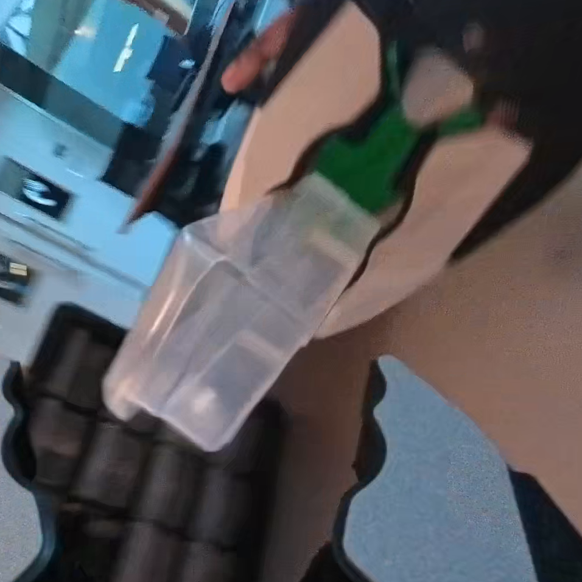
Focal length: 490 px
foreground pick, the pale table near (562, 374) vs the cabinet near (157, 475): The pale table.
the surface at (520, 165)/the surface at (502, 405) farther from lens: The surface at (502, 405).
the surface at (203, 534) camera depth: 33.2 cm.
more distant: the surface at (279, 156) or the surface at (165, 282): The surface at (279, 156).
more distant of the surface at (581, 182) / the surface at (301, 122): The surface at (581, 182).
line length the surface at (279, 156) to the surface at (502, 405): 17.1 cm.
